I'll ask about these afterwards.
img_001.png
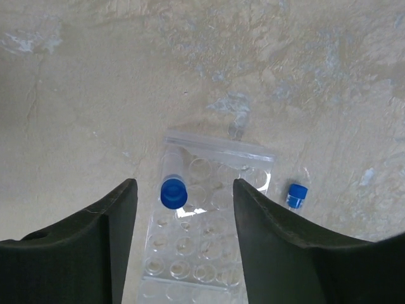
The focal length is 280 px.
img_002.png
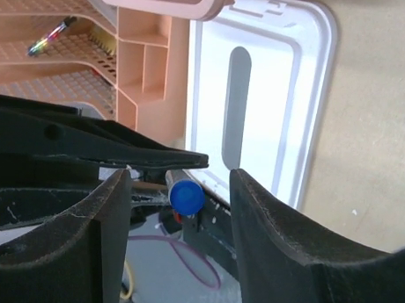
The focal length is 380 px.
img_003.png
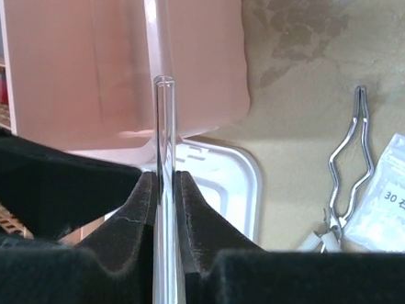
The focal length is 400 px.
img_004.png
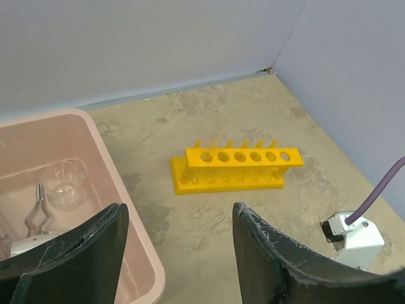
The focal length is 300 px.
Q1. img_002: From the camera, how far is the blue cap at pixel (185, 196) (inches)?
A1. 6 inches

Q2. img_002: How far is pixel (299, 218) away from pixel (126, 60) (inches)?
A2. 20 inches

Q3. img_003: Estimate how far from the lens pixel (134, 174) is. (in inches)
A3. 8 inches

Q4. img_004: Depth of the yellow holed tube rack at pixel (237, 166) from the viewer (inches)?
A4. 21 inches

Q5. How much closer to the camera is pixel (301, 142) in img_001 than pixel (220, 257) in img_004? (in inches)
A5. 12 inches

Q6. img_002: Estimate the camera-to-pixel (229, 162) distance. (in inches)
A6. 21 inches

